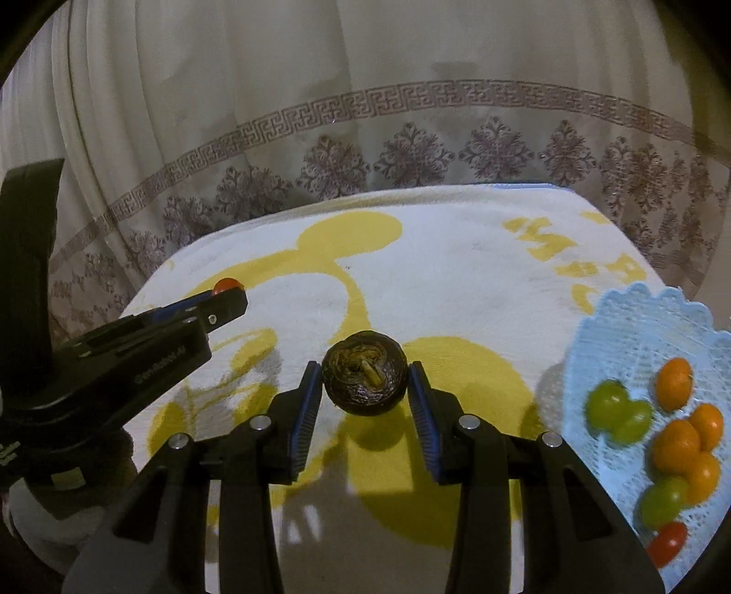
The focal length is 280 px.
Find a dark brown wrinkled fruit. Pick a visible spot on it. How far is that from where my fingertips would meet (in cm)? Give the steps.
Where the fingertips would meet: at (364, 377), depth ≈ 12.9 cm
Dark brown wrinkled fruit: at (364, 370), depth ≈ 11.1 cm
Forward = object depth - fingertip depth = 11.1 - 12.9 = -1.8 cm
Right of the fingertips ≈ 0.0 cm
Down from the fingertips ≈ -0.8 cm
Distance = sqrt(forward^2 + right^2 + down^2) = sqrt((-1.8)^2 + 0.0^2 + (-0.8)^2) = 2.0 cm
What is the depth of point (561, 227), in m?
0.27
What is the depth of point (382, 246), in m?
0.34
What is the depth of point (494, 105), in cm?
35.5
